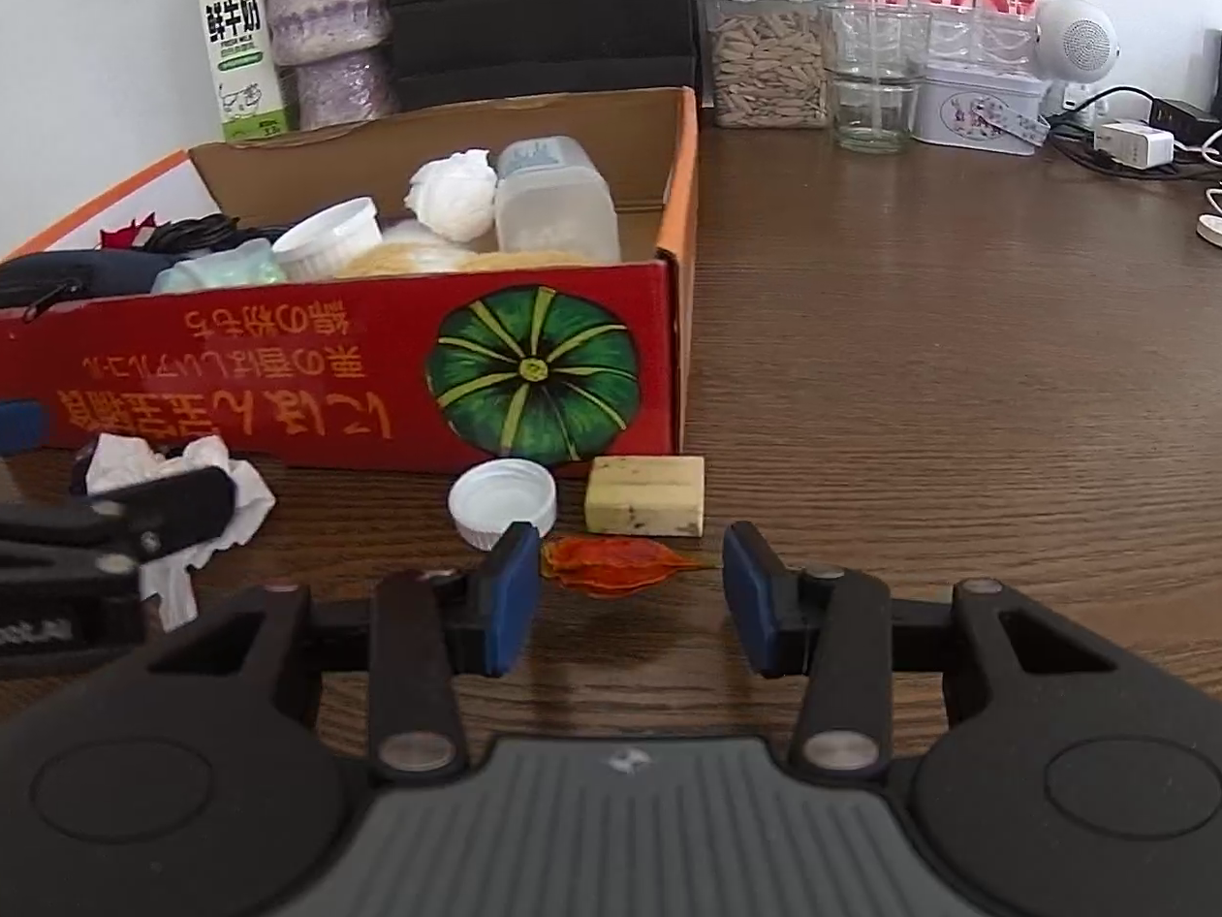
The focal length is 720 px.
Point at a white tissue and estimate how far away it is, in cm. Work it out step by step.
Position in the image: (450, 195)
Edges: (415, 213), (496, 186)
Span in the image = √((496 - 415)² + (213 - 186)²) = 85 px
True span ≈ 3.2 cm
Depth = focal length × true span / span in the image = 720 × 3.2 / 85 = 27.1 cm
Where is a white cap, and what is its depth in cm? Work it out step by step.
Position in the image: (498, 492)
Edges: (452, 514), (555, 490)
Span in the image = √((555 - 452)² + (514 - 490)²) = 106 px
True span ≈ 3.0 cm
Depth = focal length × true span / span in the image = 720 × 3.0 / 106 = 20.4 cm
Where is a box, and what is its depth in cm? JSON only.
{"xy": [327, 370], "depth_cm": 19.5}
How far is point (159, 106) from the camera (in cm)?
71.4
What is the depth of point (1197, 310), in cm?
27.6
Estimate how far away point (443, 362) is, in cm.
18.9
